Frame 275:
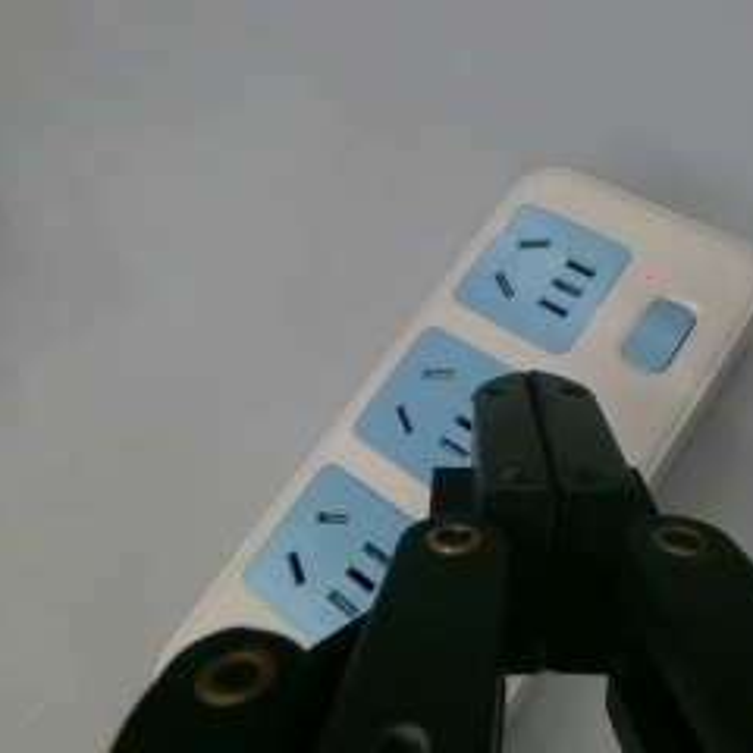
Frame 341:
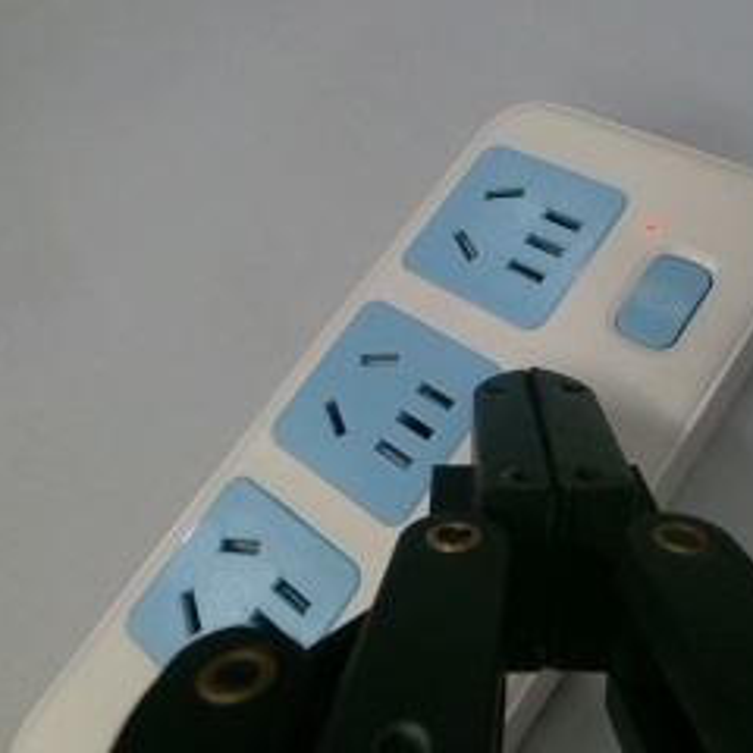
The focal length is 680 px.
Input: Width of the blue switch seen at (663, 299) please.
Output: 11 millimeters
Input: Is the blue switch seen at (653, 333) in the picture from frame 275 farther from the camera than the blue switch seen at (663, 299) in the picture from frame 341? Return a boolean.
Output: True
